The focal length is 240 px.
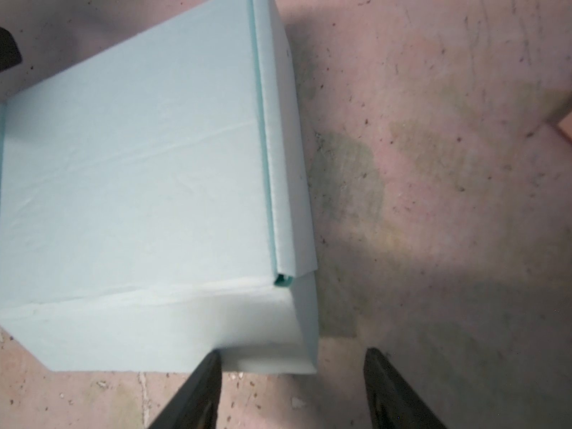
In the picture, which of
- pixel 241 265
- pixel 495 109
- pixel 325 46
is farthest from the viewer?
pixel 325 46

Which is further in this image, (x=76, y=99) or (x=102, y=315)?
(x=76, y=99)

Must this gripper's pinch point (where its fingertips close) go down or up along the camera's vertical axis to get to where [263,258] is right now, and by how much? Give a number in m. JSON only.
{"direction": "up", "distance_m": 0.041}

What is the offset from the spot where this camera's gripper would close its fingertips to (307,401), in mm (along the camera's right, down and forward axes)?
(9, 24, 12)

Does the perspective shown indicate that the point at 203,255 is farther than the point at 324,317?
No

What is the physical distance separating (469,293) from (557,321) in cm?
2.7

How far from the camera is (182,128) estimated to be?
0.306 feet

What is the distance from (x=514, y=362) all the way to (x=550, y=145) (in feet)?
0.251

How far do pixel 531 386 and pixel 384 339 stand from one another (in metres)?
0.050

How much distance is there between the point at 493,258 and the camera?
0.091 metres

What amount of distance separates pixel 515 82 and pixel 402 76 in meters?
0.042

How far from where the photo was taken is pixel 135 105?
0.103 m

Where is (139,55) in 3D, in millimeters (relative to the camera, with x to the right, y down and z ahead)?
(-62, -63, 107)

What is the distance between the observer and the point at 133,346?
101 millimetres

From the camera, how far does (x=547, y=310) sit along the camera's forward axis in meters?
0.084

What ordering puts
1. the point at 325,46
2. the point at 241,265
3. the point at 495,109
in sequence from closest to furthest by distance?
the point at 241,265, the point at 495,109, the point at 325,46

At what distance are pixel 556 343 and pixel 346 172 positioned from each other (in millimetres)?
95

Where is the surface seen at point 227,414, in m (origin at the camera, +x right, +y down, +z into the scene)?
(-0.029, 0.091, 0.115)

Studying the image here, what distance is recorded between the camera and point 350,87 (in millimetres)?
117

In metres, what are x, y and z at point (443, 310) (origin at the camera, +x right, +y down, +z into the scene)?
(0.062, 0.036, 0.093)

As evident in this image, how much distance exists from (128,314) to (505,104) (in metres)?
0.165

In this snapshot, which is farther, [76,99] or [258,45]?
[76,99]

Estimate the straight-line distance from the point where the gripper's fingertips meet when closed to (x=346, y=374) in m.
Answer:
0.029

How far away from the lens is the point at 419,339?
0.094 m

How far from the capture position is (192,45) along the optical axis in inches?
3.88

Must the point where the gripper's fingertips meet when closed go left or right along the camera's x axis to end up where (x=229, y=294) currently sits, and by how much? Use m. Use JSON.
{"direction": "left", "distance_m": 0.018}

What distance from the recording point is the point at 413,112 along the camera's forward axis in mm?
107
